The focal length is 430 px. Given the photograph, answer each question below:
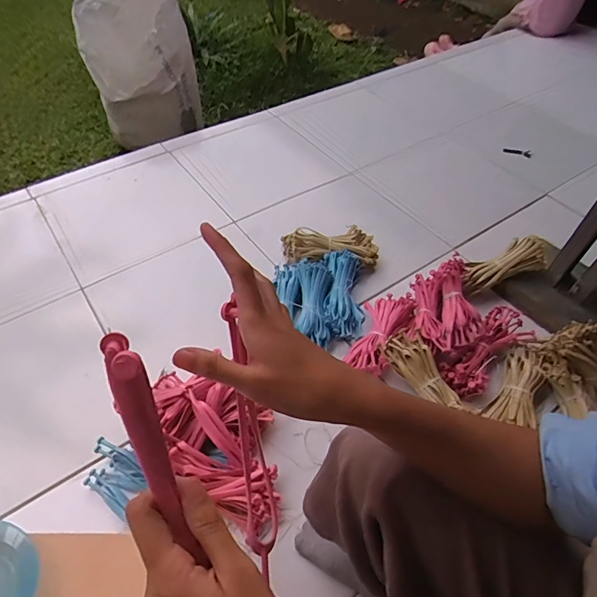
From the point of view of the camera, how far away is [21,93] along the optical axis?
75.55 inches

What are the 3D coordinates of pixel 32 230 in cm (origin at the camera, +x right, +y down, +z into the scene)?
(-64.1, -16.4, 103.3)

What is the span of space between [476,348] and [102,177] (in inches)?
41.57

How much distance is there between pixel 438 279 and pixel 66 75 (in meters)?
2.057

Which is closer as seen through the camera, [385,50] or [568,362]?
[568,362]

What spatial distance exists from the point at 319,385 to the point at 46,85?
231.0cm

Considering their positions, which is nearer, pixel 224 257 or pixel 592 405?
pixel 224 257

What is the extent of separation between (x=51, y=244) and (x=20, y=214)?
0.147 m

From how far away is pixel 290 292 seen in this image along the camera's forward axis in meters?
0.881

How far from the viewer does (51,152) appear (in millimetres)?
1710

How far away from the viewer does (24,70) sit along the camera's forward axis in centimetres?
204.2

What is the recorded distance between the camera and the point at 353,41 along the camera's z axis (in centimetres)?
239.0

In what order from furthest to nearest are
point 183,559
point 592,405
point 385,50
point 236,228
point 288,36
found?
point 385,50 → point 288,36 → point 236,228 → point 592,405 → point 183,559

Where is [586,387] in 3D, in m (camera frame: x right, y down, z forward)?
(0.496, 0.154, 0.737)

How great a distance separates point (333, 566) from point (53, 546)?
37.6 centimetres

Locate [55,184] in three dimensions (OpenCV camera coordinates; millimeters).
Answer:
(-661, -310, 1166)

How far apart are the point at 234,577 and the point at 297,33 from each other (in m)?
2.203

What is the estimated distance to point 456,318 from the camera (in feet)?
2.626

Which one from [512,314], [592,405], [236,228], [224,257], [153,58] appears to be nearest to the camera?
[224,257]

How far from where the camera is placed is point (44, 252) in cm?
100.3

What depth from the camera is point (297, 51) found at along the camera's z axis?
6.833 ft

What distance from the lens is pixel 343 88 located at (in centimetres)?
161.9

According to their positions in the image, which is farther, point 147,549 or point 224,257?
point 224,257
